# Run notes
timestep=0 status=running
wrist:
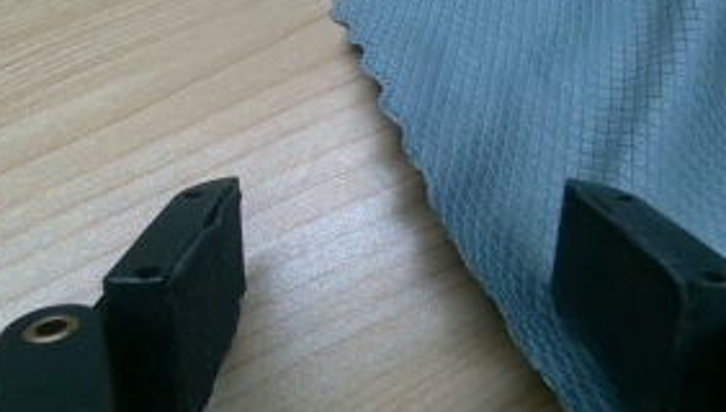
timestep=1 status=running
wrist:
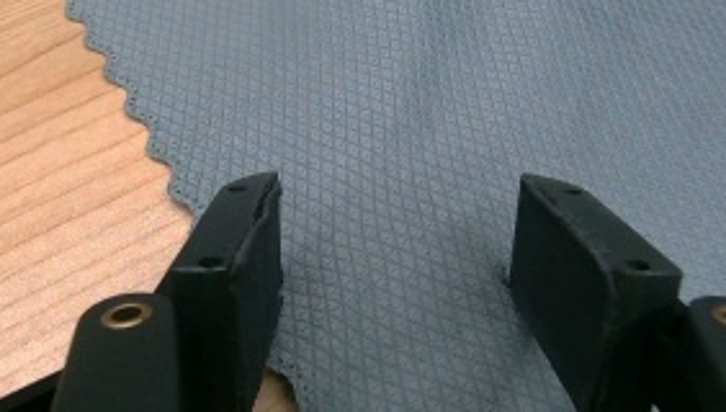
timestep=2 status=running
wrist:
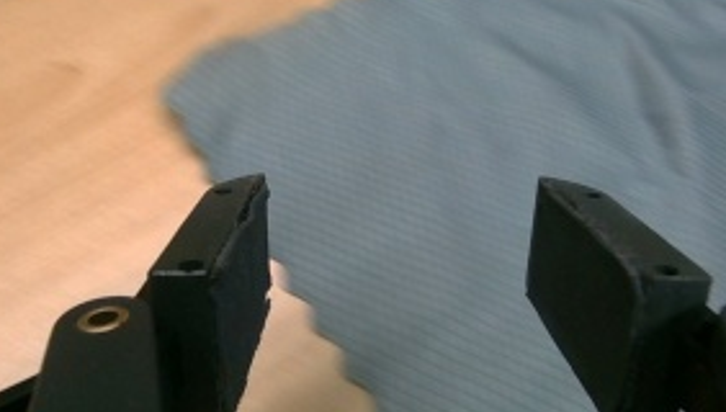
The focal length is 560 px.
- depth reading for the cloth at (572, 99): 0.19 m.
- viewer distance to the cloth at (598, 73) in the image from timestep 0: 0.12 m.
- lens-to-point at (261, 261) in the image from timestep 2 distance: 0.09 m.
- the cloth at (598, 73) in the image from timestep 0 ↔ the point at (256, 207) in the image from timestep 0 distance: 0.08 m.
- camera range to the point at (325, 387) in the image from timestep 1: 0.09 m.
